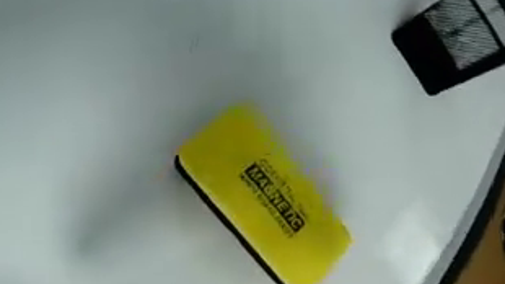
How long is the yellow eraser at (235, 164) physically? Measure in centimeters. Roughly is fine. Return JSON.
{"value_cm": 11}
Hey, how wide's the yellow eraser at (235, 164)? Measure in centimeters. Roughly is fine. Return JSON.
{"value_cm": 5}
